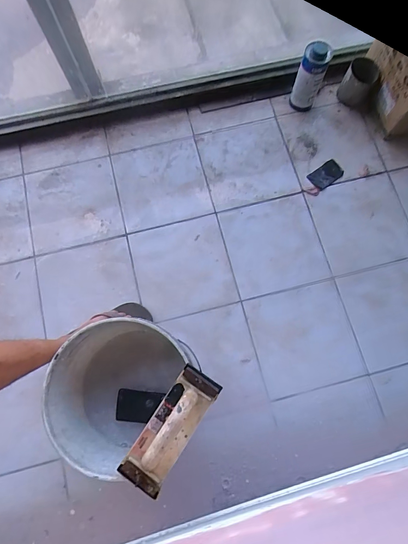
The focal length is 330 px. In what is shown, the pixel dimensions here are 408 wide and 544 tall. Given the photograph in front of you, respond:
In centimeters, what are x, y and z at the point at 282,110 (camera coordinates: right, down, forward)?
(27.5, -56.7, 114.7)

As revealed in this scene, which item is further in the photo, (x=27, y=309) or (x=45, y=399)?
(x=27, y=309)

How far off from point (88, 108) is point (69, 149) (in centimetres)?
16.0

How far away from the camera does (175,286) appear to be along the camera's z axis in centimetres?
104.5

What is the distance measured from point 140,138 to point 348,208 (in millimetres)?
761

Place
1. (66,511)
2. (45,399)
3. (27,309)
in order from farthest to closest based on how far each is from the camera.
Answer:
1. (27,309)
2. (66,511)
3. (45,399)

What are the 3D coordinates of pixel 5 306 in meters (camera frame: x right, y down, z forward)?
(-0.639, 0.110, 1.051)

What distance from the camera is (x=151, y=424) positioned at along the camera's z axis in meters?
0.627

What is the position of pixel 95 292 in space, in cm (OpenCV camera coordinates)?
(-35.0, 6.8, 105.5)

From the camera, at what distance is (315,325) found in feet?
3.349

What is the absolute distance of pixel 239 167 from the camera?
1.129 metres

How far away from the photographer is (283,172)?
112.1 cm

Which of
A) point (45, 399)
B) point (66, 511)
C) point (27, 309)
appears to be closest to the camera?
point (45, 399)

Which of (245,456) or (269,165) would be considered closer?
(245,456)

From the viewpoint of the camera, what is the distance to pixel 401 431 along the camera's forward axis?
36.78 inches

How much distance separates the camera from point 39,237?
1103 mm

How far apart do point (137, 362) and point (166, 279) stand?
30.9 cm

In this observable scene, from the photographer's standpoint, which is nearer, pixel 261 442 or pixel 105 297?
pixel 261 442

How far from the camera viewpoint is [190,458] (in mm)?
940

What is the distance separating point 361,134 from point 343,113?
103 millimetres

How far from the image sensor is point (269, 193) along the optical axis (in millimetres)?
1116

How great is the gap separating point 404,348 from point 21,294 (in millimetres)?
1212

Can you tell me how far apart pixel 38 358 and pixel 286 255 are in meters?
0.767
